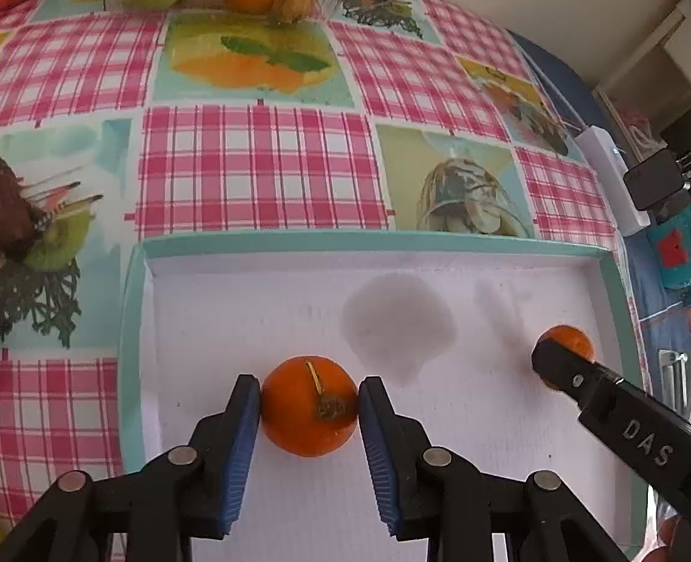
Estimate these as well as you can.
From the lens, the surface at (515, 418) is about 17.8 cm away.
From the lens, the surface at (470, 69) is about 28.9 cm away.
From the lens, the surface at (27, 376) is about 10.5 cm away.
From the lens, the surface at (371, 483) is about 14.1 cm away.
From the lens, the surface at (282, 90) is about 18.9 cm away.
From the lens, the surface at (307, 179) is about 17.8 cm away.
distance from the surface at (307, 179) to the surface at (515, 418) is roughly 16.6 cm
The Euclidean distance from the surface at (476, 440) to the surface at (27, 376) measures 20.5 cm.
